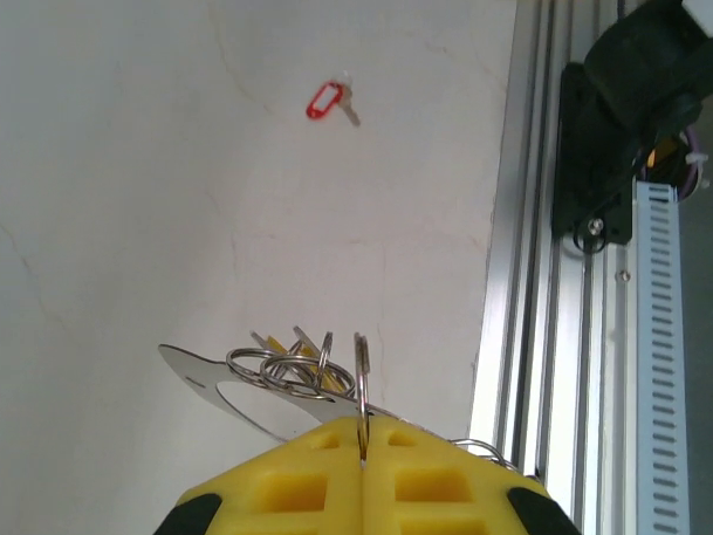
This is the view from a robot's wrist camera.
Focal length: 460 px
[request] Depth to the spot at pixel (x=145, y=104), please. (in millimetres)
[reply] 457 mm, roughly.
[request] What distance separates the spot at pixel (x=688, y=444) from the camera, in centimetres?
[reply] Estimated at 36.5 cm.
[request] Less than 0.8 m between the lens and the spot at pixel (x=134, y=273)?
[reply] yes
